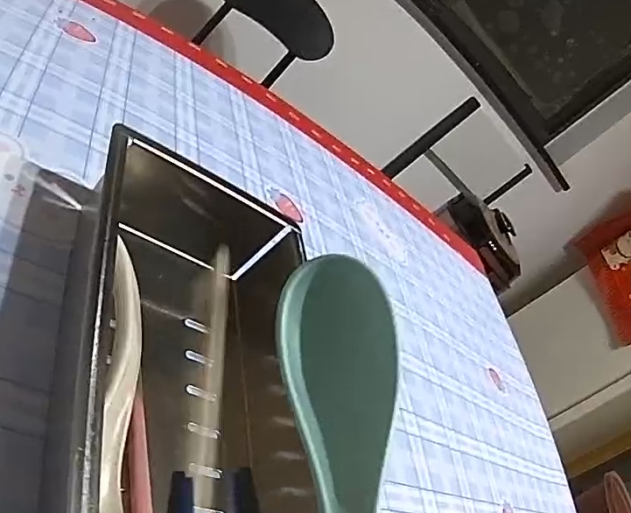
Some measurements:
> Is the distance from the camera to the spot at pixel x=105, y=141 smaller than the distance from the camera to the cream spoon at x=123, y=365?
No
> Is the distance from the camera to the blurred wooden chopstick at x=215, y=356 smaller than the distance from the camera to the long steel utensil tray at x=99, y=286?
No
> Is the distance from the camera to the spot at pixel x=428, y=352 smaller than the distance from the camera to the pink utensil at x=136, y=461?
No
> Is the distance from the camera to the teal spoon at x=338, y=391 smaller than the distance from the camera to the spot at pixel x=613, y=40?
Yes
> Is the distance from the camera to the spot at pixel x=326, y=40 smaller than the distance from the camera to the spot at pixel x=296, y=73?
Yes
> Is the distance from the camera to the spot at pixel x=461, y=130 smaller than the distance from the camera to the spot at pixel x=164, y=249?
No
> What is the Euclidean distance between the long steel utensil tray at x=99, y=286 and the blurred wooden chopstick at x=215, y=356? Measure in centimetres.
8.6
